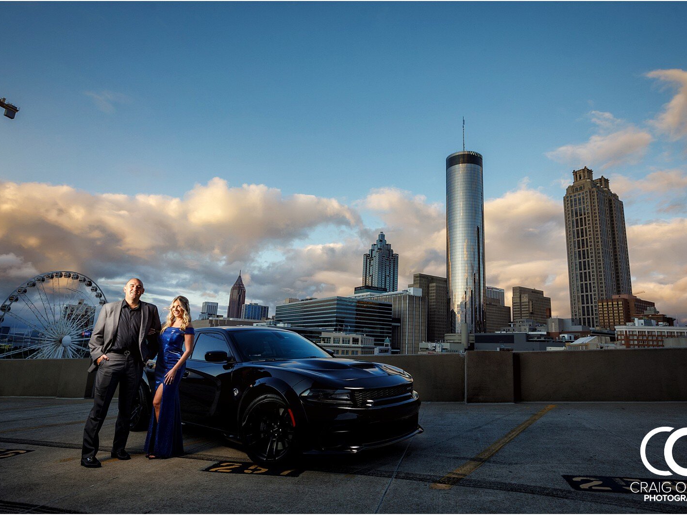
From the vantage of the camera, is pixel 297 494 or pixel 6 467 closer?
pixel 297 494

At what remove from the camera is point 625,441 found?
16.2 feet

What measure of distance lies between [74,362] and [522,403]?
12.0 meters

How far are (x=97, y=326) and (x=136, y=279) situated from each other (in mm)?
624

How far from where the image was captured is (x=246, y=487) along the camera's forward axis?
3.62m

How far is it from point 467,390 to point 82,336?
27.5 metres

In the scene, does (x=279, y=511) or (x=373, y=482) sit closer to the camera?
(x=279, y=511)

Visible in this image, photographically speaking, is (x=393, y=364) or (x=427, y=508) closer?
(x=427, y=508)

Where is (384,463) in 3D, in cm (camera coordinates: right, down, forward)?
(41, 207, 425)

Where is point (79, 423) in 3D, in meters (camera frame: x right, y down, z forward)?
(-4.48, 2.82, 7.26)

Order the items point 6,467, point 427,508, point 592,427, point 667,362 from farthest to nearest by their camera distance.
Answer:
point 667,362
point 592,427
point 6,467
point 427,508

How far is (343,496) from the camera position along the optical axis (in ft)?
11.0

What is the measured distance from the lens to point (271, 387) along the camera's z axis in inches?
169

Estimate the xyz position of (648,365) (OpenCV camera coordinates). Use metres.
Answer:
(5.85, 2.08, 8.14)

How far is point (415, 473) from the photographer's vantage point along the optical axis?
12.8 feet

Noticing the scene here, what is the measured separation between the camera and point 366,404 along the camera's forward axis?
13.3ft

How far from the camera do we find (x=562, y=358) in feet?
28.3

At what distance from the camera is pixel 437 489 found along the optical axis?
3467 mm

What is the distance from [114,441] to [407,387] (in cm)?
324

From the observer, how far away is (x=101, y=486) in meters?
3.72

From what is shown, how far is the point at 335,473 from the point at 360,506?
91cm

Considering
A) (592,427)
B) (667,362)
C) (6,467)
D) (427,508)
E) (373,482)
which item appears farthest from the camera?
(667,362)

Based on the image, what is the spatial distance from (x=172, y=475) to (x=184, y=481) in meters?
0.25
